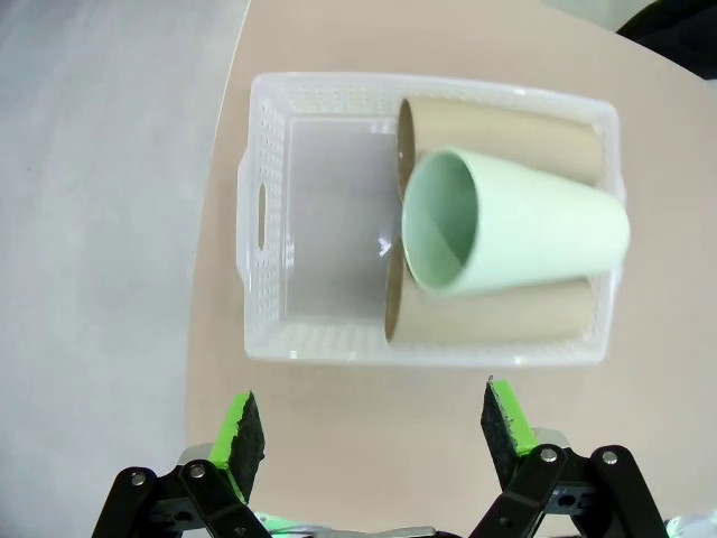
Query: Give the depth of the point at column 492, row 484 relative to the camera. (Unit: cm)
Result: 37.8 cm
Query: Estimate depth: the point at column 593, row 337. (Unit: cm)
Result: 29.2 cm
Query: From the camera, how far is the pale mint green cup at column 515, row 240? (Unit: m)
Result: 0.208 m
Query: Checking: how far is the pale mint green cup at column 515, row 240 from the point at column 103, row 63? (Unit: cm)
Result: 158.7 cm
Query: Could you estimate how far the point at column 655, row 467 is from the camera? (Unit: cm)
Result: 37.2 cm
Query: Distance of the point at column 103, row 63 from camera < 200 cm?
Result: yes
